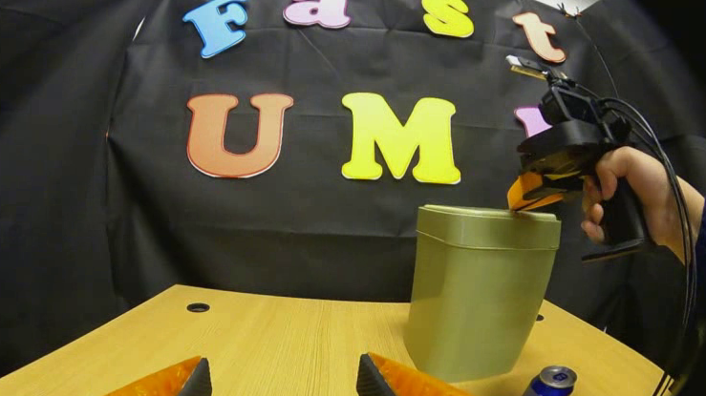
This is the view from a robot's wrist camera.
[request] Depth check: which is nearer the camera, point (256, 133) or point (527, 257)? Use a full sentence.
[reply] Out of point (256, 133) and point (527, 257), closest to the camera is point (527, 257).
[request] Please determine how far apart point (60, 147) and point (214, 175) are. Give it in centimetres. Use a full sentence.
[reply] In the real scene, point (60, 147) and point (214, 175) are separated by 47.6cm, point to point.
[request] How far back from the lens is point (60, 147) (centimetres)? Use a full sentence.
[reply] Seen from the camera, point (60, 147) lies at a depth of 53.9cm.
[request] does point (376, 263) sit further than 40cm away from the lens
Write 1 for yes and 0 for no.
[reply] 1
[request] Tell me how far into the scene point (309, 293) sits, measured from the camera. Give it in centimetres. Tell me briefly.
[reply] The picture puts point (309, 293) at a depth of 73.9cm.
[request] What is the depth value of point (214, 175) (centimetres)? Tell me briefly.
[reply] The range from the camera to point (214, 175) is 73.9cm.
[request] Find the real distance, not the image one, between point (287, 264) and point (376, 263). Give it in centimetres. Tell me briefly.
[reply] Straight-line distance, point (287, 264) to point (376, 263): 23.1cm.
